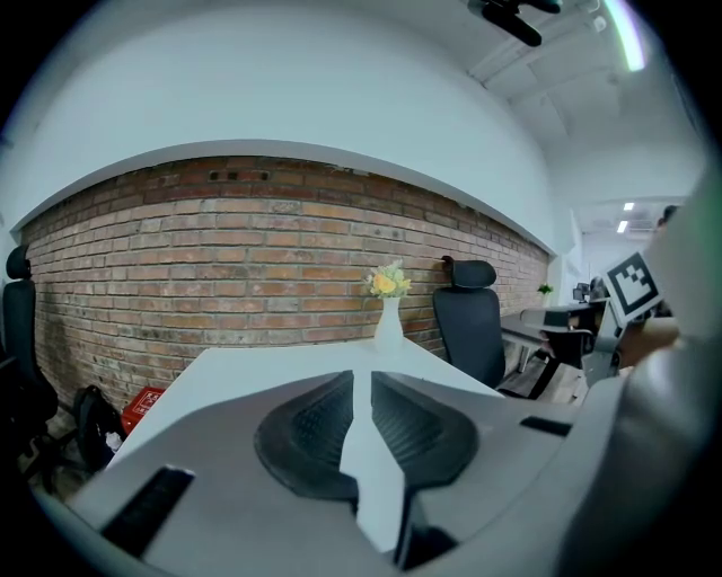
<question>How far is the spot at <459, 211> located from the spot at <483, 253>?
A. 34 cm B. 16 cm</question>
<answer>A</answer>
<question>The spot at <269, 339> is less than 37 cm from camera, true?
A. No B. Yes</question>
<answer>A</answer>
<question>Depth estimate for the spot at <501, 275>, please.
A. 108 cm B. 183 cm</question>
<answer>A</answer>
